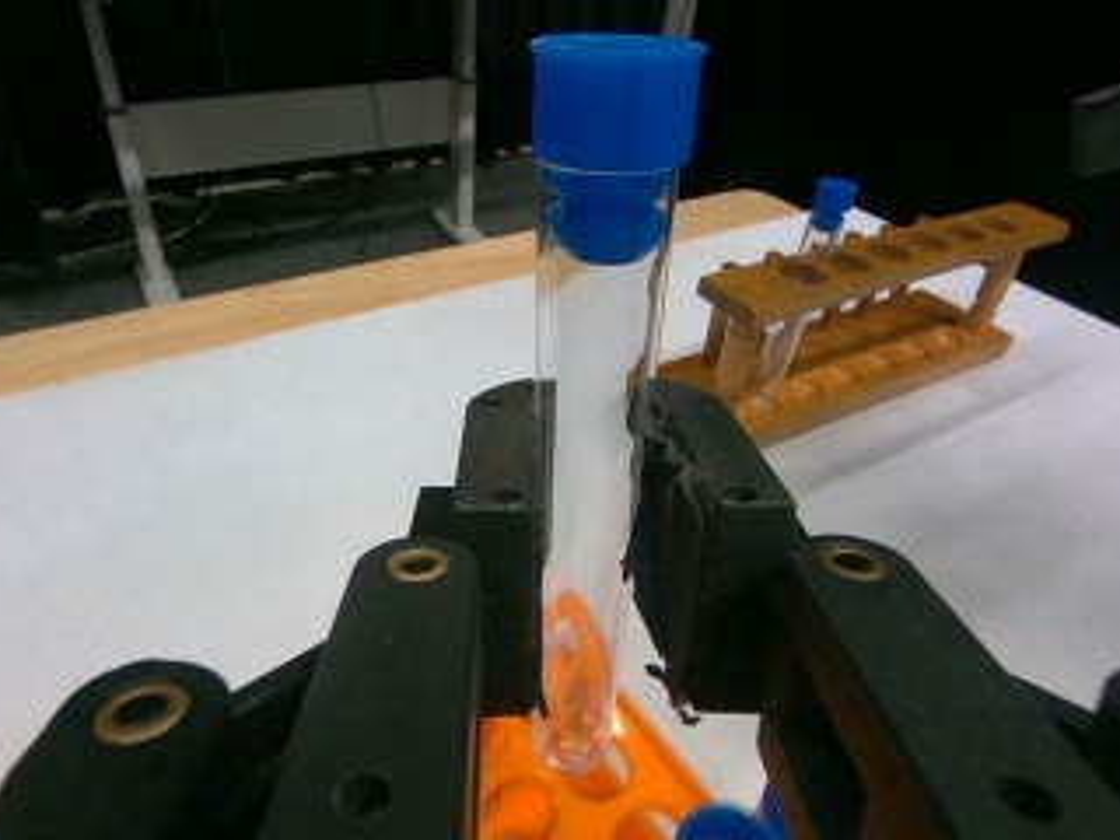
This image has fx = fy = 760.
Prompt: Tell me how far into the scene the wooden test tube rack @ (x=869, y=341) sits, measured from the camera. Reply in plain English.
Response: The wooden test tube rack @ (x=869, y=341) is at a depth of 43.9 cm.

